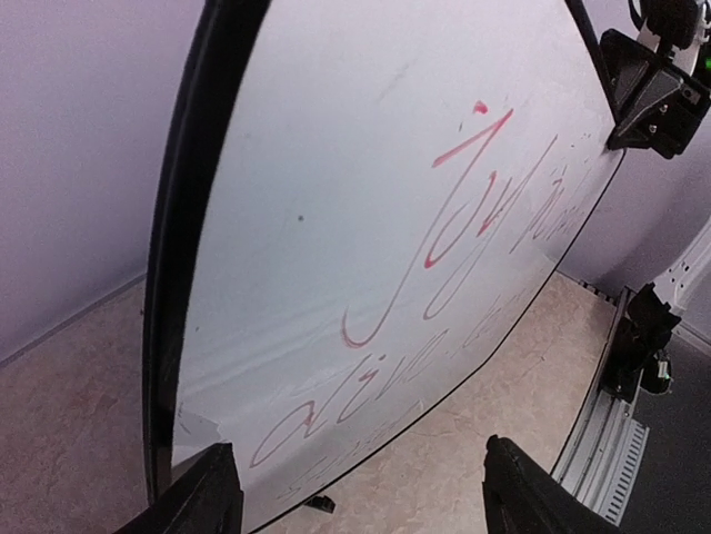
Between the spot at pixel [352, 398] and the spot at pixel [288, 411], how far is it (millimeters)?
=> Approximately 43 mm
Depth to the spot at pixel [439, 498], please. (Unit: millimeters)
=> Approximately 408 mm
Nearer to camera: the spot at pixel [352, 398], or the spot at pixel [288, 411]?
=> The spot at pixel [288, 411]
